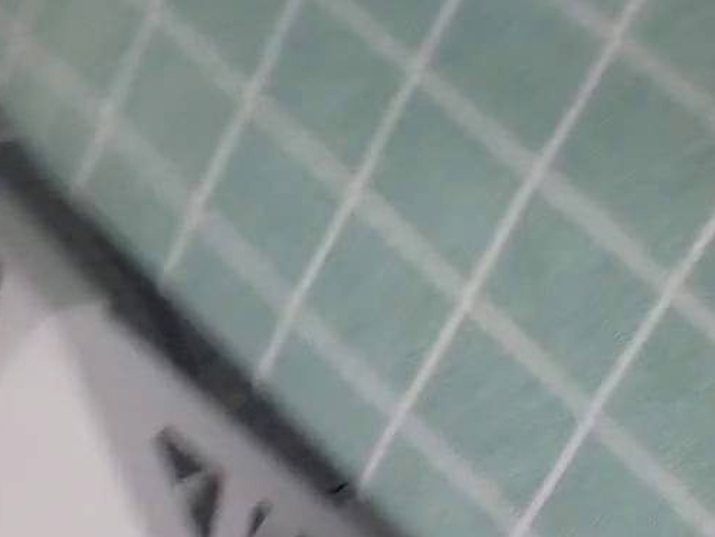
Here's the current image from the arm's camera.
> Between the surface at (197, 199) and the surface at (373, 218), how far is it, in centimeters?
about 6.8 cm
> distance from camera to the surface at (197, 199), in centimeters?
about 41.7 cm
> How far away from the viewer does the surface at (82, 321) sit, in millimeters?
about 485 mm
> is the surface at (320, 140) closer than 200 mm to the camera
no
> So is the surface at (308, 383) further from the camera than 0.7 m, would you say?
no
